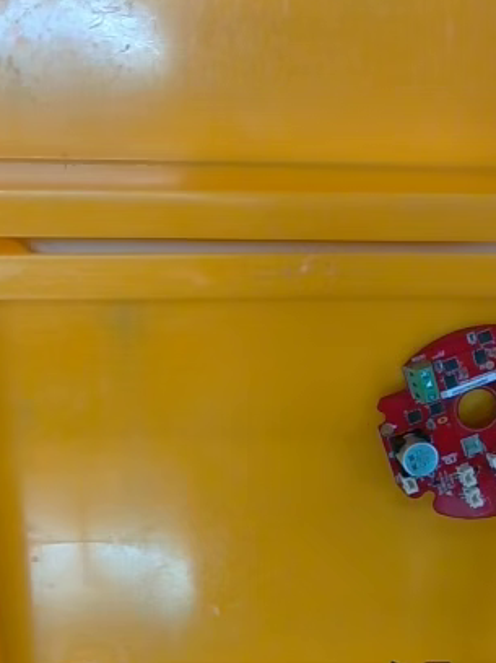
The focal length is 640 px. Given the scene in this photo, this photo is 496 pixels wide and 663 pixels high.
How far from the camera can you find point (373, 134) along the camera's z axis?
26.0 cm

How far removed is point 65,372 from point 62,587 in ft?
0.384

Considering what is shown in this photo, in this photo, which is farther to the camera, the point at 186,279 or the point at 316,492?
the point at 316,492

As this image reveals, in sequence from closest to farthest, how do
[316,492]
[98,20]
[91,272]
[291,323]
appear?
[91,272], [98,20], [291,323], [316,492]

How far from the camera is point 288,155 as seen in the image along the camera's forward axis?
0.854 feet

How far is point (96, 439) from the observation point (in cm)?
29.2

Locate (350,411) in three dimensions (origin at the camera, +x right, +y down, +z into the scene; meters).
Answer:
(0.048, 0.037, 0.295)

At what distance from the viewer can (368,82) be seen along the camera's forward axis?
0.254 meters

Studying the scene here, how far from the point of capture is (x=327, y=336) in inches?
11.17

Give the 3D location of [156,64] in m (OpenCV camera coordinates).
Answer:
(-0.034, -0.100, 0.249)

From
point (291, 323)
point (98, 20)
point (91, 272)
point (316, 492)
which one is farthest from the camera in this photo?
point (316, 492)

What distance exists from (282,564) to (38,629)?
0.133 m

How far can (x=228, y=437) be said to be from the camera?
29.5 cm

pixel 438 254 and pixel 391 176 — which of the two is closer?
pixel 438 254

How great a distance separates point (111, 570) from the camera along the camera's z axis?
1.028 ft

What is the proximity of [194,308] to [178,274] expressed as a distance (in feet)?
0.229

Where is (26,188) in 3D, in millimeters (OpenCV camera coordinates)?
(-71, -45, 208)

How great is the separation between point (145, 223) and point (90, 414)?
0.388ft

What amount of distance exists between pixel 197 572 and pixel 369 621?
0.325 feet

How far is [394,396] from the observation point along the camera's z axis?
11.42 inches

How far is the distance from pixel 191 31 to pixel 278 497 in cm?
20.4

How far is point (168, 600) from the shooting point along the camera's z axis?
12.64 inches

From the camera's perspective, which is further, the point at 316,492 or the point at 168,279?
the point at 316,492
